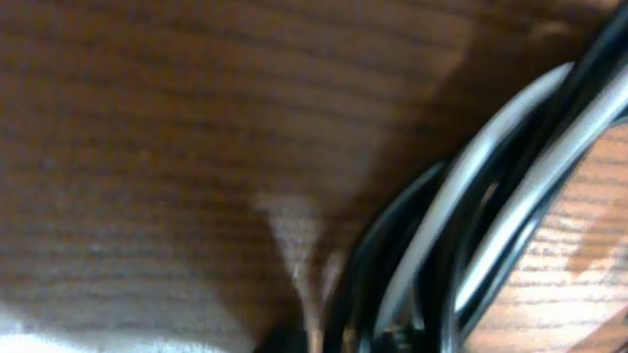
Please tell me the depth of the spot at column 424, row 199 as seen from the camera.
8.4cm
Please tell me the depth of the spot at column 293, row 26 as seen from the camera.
6.9cm
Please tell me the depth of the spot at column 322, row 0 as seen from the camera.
6.8cm
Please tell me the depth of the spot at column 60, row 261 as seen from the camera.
7.5cm
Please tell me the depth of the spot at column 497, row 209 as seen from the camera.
8.3cm
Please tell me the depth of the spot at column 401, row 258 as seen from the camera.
8.5cm
